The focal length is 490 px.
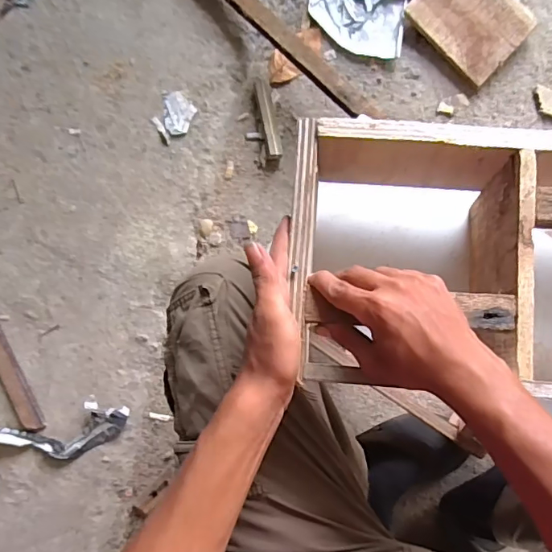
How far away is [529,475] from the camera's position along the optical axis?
0.312 m

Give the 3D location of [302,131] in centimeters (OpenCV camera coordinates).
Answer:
(2.6, -12.4, 44.6)

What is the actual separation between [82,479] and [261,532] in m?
0.439

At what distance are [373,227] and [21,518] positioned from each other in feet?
2.373

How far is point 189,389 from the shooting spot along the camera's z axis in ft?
1.603

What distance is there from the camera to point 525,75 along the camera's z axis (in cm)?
84.5

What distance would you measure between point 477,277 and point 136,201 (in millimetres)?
566

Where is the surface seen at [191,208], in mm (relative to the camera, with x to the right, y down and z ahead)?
(-134, -106, 837)

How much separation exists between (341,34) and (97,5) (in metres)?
0.409

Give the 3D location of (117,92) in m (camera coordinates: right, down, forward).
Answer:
(-0.256, -0.294, 0.875)

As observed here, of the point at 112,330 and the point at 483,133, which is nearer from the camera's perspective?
the point at 483,133

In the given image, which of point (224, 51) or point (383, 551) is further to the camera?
point (224, 51)

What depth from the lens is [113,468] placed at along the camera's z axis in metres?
0.784

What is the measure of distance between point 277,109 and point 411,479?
2.143ft

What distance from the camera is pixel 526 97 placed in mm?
842

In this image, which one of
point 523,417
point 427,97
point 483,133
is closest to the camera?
point 523,417

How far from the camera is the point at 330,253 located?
1.817ft

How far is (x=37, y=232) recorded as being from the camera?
851mm

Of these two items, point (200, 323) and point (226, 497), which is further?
point (200, 323)

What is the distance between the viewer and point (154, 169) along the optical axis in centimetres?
84.9

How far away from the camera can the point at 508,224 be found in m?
0.430

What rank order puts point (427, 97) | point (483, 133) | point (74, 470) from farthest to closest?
point (427, 97) → point (74, 470) → point (483, 133)

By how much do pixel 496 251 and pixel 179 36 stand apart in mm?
665
